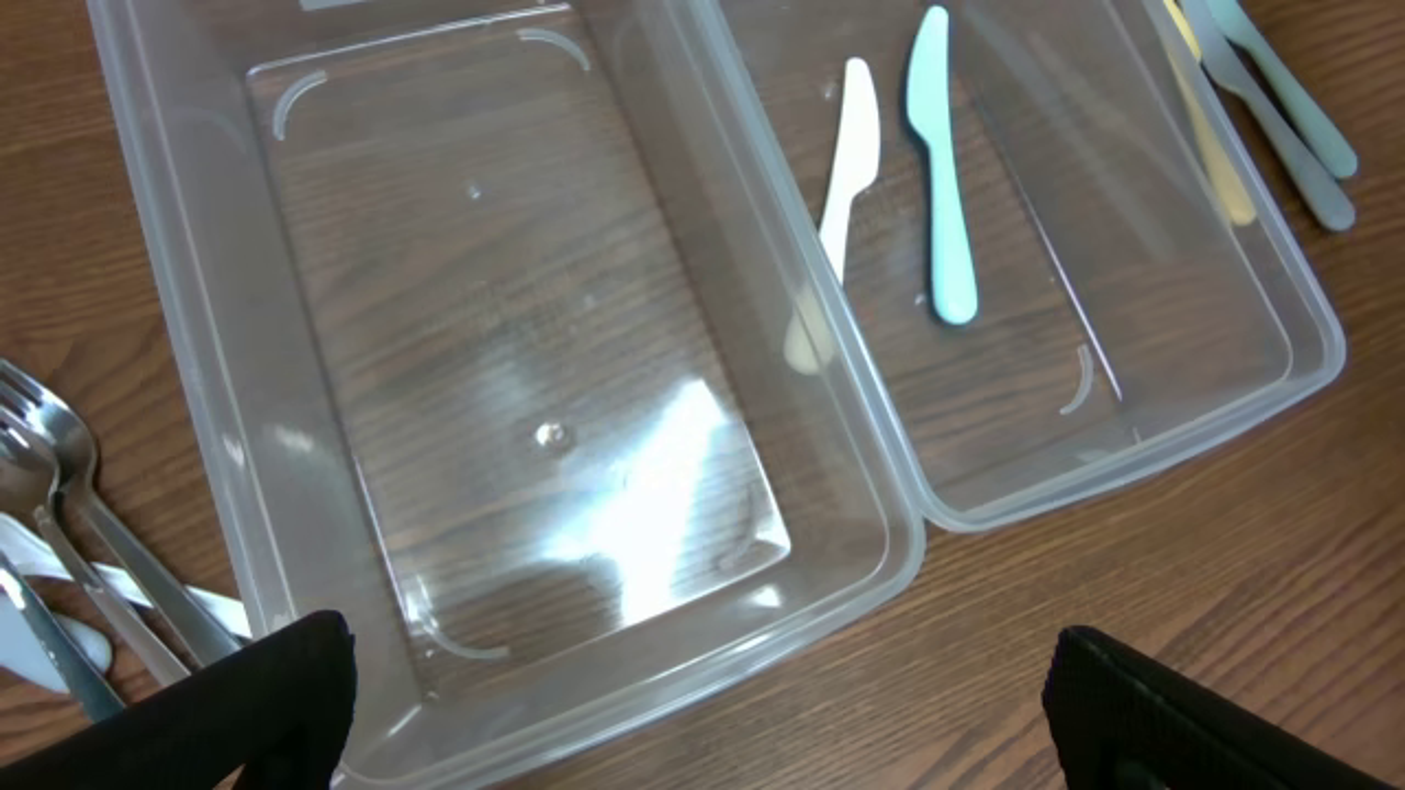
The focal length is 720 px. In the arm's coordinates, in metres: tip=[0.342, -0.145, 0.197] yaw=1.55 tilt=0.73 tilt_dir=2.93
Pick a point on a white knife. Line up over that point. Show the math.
White knife: pixel (841, 178)
Going straight down, the gripper lands at: (621, 607)
Offset right in the image ~ 0.100 m
Offset up in the image ~ 0.203 m
Image right, in the arm's axes = (cos(yaw), sin(yaw)) = (cos(1.55), sin(1.55)) = (0.021, 1.000)
Image up, in the arm's axes = (-sin(yaw), cos(yaw)) = (-1.000, 0.021)
Move = offset right * image right + offset up * image up = 0.100 * (0.021, 1.000) + 0.203 * (-1.000, 0.021) = (-0.201, 0.104) m
Goal = tip + move = (0.342, -0.145) + (-0.201, 0.104) = (0.141, -0.041) m
Distance to move = sqrt((-0.201)**2 + 0.104**2) = 0.226 m
Lined up before moving (within 0.02 m)? 0.226 >= 0.02, so no
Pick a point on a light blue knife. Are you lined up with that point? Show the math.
Light blue knife: pixel (940, 178)
Going straight down, the gripper lands at: (621, 607)
Offset right in the image ~ 0.153 m
Offset up in the image ~ 0.209 m
Image right, in the arm's axes = (cos(yaw), sin(yaw)) = (cos(1.55), sin(1.55)) = (0.021, 1.000)
Image up, in the arm's axes = (-sin(yaw), cos(yaw)) = (-1.000, 0.021)
Move = offset right * image right + offset up * image up = 0.153 * (0.021, 1.000) + 0.209 * (-1.000, 0.021) = (-0.206, 0.157) m
Goal = tip + move = (0.342, -0.145) + (-0.206, 0.157) = (0.136, 0.012) m
Distance to move = sqrt((-0.206)**2 + 0.157**2) = 0.259 m
Lined up (within 0.02 m)? 0.259 >= 0.02, so no
